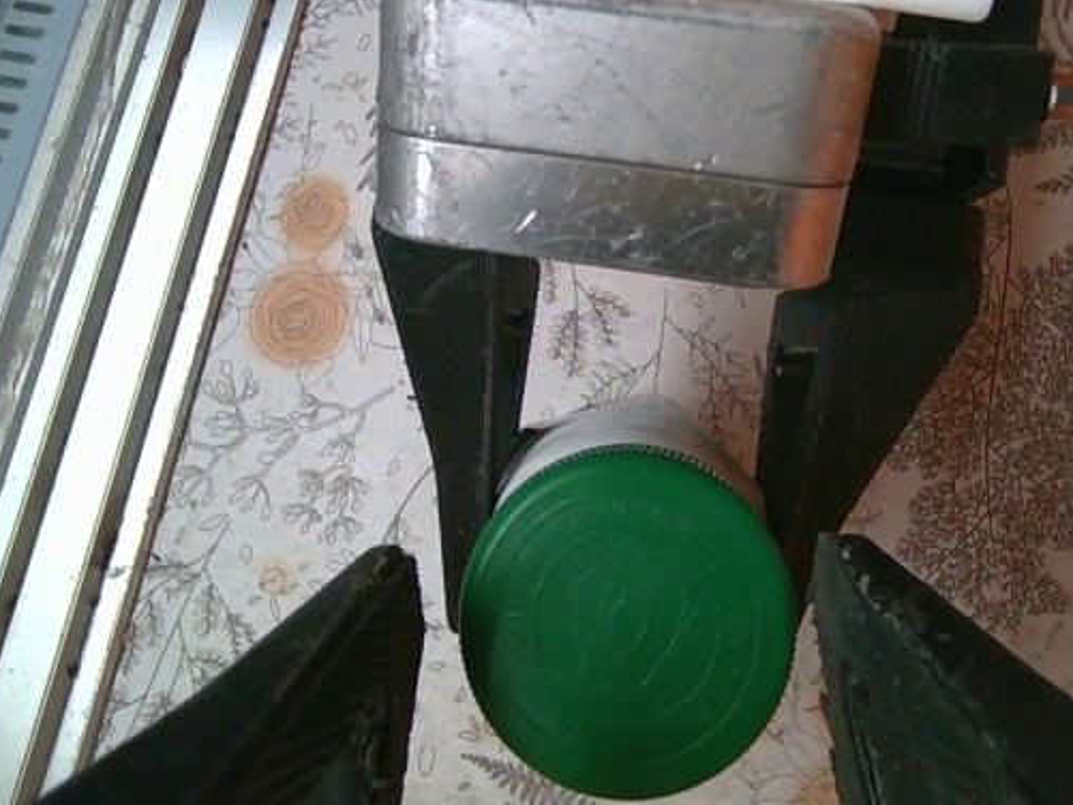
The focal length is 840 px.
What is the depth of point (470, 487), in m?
0.140
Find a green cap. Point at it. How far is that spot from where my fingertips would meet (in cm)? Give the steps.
Where the fingertips would meet: pixel (616, 578), depth: about 9.6 cm
Green cap: pixel (630, 602), depth: about 9.8 cm
Ahead = object depth - fingertip depth = 9.8 - 9.6 = 0.2 cm
Right of the fingertips: about 0.2 cm
Down from the fingertips: about 0.4 cm
Straight-line distance = sqrt(ahead^2 + right^2 + down^2) = sqrt(0.2^2 + 0.2^2 + 0.4^2) = 0.5 cm
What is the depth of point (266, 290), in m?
0.320
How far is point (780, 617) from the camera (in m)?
0.098
